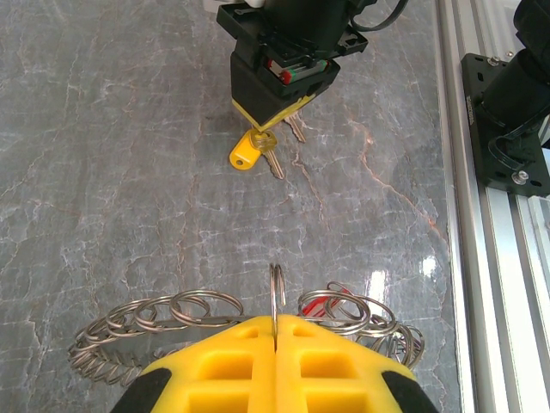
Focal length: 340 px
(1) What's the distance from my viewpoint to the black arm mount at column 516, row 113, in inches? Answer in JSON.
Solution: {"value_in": 12.8}
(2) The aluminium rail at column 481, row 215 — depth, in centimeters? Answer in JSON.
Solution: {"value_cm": 30.4}
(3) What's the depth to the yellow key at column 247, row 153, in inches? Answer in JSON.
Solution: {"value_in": 11.3}
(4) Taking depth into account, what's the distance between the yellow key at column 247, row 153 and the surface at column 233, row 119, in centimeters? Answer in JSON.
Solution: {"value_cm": 5.2}
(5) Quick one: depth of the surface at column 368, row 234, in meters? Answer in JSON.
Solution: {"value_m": 0.276}
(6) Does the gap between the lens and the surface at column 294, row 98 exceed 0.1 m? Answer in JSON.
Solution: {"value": true}
